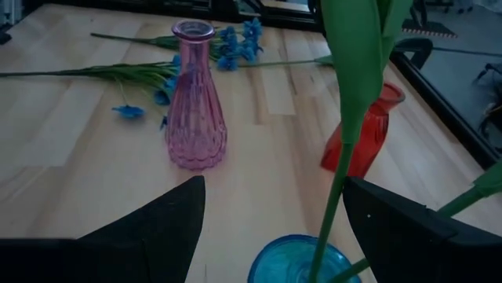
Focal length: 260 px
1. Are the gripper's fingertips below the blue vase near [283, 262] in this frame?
No.
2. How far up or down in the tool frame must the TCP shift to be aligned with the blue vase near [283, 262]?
6.1cm down.
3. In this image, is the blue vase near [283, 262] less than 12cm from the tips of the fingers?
Yes.
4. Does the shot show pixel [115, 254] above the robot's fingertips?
No.
